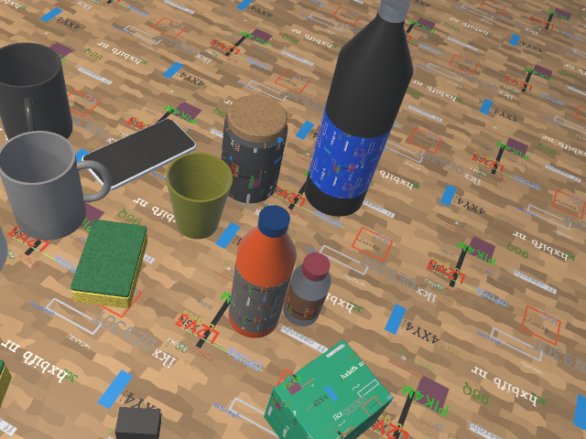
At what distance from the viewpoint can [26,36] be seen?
0.965 meters

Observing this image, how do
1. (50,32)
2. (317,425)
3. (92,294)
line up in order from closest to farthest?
(317,425) → (92,294) → (50,32)

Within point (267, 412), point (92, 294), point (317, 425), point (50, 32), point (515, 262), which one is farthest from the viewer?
point (50, 32)

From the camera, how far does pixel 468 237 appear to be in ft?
2.779

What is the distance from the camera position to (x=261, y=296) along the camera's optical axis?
62.3cm

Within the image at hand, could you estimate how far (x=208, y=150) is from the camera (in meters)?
0.872

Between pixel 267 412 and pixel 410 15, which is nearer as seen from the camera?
pixel 267 412

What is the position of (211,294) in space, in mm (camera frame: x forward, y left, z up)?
(726, 101, -93)

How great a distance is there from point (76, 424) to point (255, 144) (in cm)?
37.2

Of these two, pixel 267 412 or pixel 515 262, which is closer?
pixel 267 412

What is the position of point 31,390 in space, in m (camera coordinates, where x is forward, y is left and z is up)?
(0.623, 0.275, -0.180)

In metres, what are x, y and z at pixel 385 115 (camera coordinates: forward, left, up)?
(0.689, -0.107, 0.121)

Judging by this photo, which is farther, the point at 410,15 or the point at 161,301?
the point at 410,15

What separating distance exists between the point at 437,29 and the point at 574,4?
0.387 metres

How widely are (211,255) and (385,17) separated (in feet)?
1.172

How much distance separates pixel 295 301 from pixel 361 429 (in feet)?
0.517

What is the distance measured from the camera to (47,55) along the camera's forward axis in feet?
2.614

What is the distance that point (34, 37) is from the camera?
3.173 feet

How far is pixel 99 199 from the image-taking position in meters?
0.756

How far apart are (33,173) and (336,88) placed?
15.56 inches

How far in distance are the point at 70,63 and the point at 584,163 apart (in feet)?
2.805

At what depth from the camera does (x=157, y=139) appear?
0.859 meters

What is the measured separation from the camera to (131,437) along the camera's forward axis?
0.587 metres
